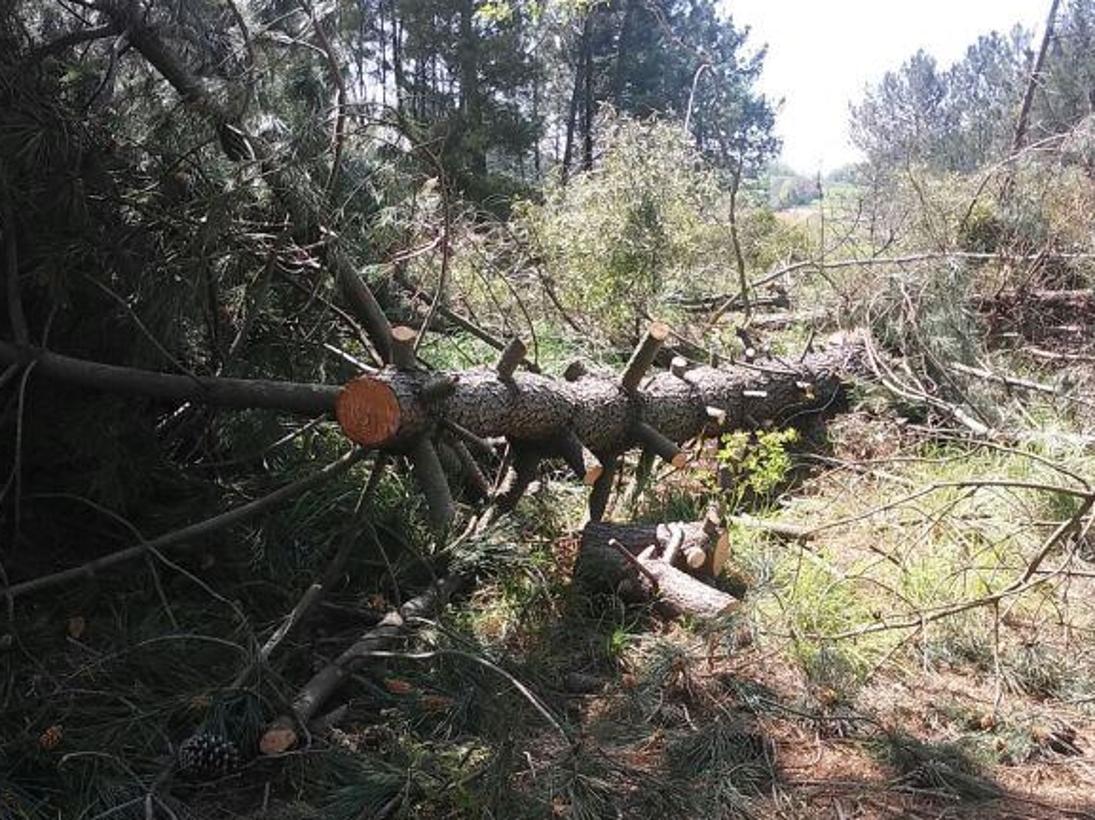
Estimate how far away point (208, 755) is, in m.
2.471
